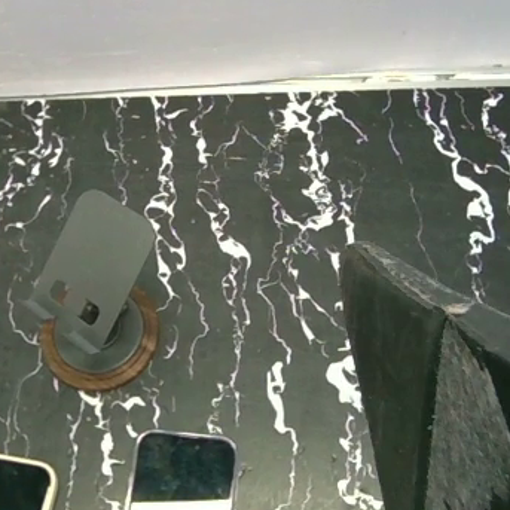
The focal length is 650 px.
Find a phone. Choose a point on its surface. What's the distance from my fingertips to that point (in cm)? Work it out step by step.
Where the fingertips would meet: at (155, 255), depth ≈ 14.9 cm
Phone: at (182, 488), depth ≈ 44.2 cm
Forward = object depth - fingertip depth = 44.2 - 14.9 = 29.3 cm
Right of the fingertips ≈ 0.2 cm
Down from the fingertips ≈ 19.5 cm
Distance = sqrt(forward^2 + right^2 + down^2) = sqrt(29.3^2 + 0.2^2 + 19.5^2) = 35.2 cm
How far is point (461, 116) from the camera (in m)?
0.624
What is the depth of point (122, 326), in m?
0.508
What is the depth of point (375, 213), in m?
0.567
